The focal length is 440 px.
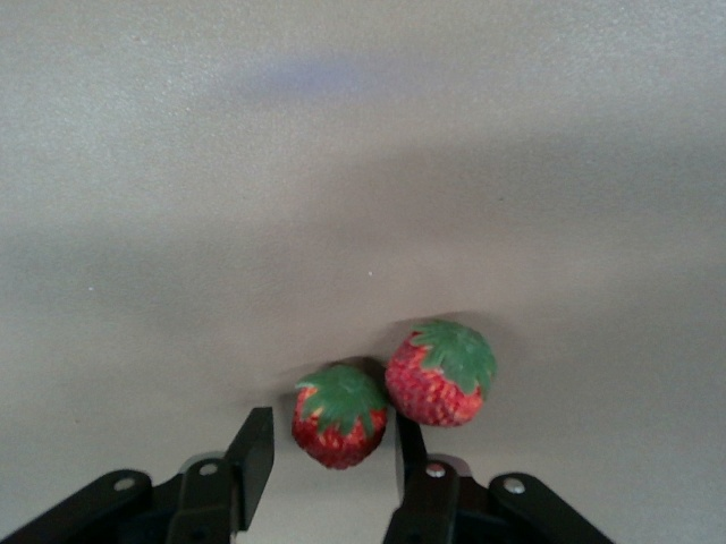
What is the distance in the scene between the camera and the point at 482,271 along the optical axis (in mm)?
140

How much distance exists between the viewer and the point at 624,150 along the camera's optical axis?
12.7cm

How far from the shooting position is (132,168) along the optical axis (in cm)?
13.7

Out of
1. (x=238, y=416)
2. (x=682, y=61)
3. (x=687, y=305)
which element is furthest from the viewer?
(x=238, y=416)

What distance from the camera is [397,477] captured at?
15.2 centimetres

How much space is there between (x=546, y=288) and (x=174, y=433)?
14.5cm

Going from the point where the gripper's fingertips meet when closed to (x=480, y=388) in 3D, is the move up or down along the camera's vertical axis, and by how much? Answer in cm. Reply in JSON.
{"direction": "up", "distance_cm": 2.5}

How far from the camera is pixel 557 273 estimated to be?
0.456ft

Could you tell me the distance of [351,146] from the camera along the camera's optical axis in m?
0.131

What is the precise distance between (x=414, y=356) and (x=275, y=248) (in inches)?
2.20

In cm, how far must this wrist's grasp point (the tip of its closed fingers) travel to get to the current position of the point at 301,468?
2.1

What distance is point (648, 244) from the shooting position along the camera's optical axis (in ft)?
0.441

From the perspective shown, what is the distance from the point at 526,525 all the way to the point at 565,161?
9.7 centimetres

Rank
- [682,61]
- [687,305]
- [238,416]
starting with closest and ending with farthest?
[682,61] → [687,305] → [238,416]

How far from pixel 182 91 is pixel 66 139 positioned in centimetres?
4.1

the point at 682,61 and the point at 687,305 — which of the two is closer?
the point at 682,61

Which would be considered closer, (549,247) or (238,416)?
(549,247)

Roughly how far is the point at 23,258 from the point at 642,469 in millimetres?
231

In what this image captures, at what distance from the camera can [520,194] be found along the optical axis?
0.132m

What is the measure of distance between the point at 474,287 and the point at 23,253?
0.498 ft

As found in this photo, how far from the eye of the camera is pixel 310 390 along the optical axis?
14.0 cm

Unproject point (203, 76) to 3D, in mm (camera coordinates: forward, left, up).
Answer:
(127, 47, 58)

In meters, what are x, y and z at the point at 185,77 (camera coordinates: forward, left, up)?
(0.128, 0.053, 0.058)

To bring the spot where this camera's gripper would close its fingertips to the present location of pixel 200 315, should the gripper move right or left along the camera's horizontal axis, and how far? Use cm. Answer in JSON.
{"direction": "left", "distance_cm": 4.6}

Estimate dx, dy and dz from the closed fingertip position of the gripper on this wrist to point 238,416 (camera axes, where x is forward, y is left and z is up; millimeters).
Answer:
(-2, 36, 7)

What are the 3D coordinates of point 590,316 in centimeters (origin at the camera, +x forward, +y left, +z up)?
(14.2, -7.3, -1.4)

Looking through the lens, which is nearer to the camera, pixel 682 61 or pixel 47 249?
pixel 682 61
